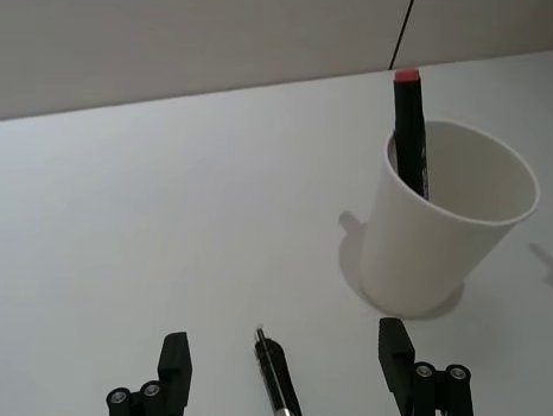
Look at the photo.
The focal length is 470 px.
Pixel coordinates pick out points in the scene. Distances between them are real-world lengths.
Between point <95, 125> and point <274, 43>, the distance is 19 cm.
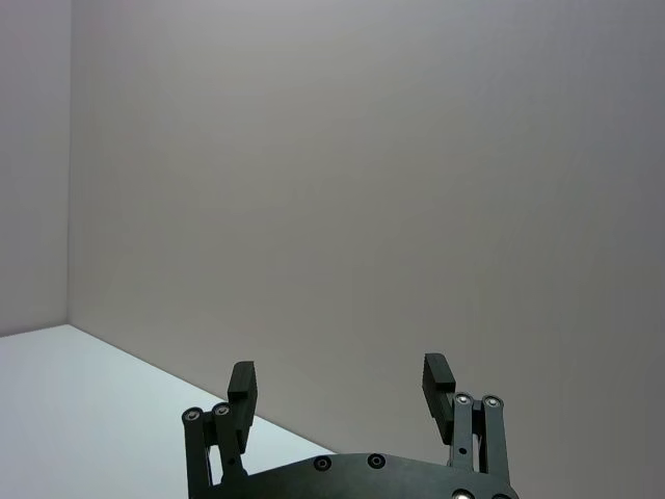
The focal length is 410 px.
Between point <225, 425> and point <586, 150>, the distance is 36 cm.
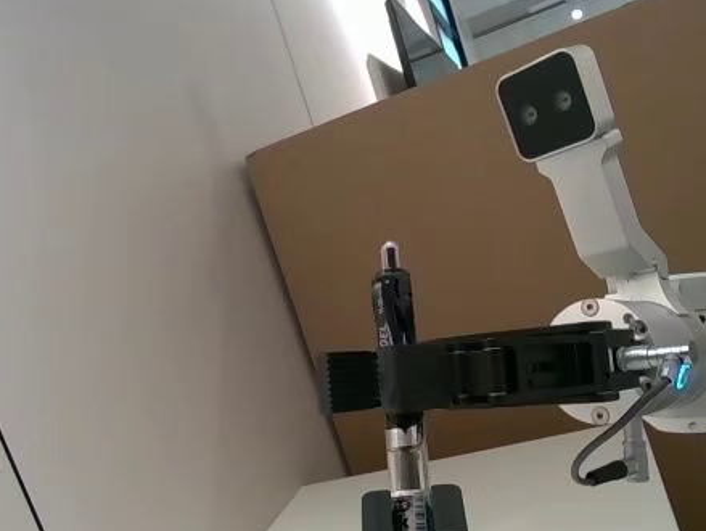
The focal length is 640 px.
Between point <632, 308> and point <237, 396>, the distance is 67 cm.
